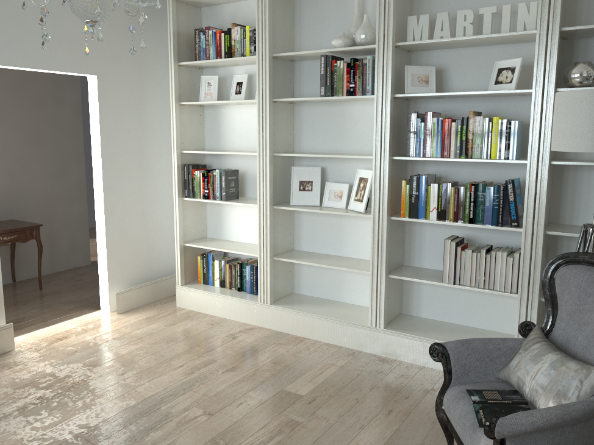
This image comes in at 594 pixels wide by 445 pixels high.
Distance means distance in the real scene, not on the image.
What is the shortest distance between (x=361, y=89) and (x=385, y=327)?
1650mm

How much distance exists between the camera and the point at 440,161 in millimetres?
3784

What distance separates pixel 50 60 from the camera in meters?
4.02

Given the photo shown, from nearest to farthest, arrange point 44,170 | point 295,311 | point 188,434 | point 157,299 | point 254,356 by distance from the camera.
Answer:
point 188,434
point 254,356
point 295,311
point 157,299
point 44,170

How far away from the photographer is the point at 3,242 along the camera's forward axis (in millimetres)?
4949

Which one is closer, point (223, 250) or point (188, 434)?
point (188, 434)

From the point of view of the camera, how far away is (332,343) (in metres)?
4.01

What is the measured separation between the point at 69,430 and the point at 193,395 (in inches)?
27.3

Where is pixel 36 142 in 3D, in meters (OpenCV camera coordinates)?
(-2.75, -0.84, 5.69)

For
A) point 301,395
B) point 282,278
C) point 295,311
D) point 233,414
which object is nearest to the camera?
point 233,414

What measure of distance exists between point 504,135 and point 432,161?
0.63 m

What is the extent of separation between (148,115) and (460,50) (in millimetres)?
2741

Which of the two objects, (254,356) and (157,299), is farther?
(157,299)

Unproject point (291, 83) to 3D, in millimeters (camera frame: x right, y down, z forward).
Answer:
(-46, -1105, 4301)

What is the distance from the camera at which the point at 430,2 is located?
12.0 feet

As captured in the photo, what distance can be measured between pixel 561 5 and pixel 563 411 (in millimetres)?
2186

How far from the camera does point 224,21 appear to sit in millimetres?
4624

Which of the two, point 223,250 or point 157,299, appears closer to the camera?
point 223,250

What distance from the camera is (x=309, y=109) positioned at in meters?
4.29

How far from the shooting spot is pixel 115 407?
3085 mm

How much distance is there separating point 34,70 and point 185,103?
1156mm

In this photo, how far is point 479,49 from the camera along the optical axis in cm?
354

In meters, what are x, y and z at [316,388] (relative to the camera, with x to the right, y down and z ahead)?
(0.12, 1.02, 3.33)
